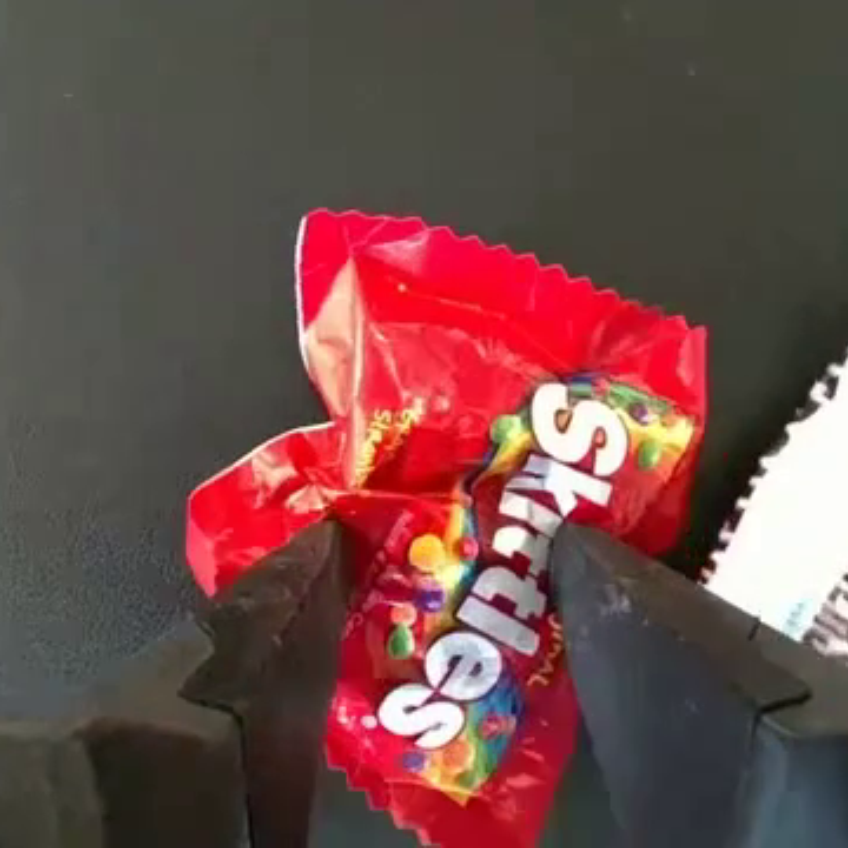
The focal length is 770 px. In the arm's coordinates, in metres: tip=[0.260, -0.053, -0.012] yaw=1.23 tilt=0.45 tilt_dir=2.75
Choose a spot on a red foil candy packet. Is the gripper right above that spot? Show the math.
Red foil candy packet: at (512, 385)
Spot straight below the gripper: (459, 563)
Error right in the image ≈ 0.005 m
Error up in the image ≈ 0.023 m
Image right, in the arm's axes = (cos(yaw), sin(yaw)) = (cos(1.23), sin(1.23)) = (0.334, 0.942)
Image up, in the arm's axes = (-sin(yaw), cos(yaw)) = (-0.942, 0.334)
Move = error right * image right + error up * image up = 0.005 * (0.334, 0.942) + 0.023 * (-0.942, 0.334) = (-0.020, 0.012) m
New position = tip + move = (0.260, -0.053) + (-0.020, 0.012) = (0.240, -0.041) m
Distance to move = sqrt((-0.020)^2 + 0.012^2) = 0.023 m
Lined up (within 0.02 m)? 0.023 >= 0.02, so no
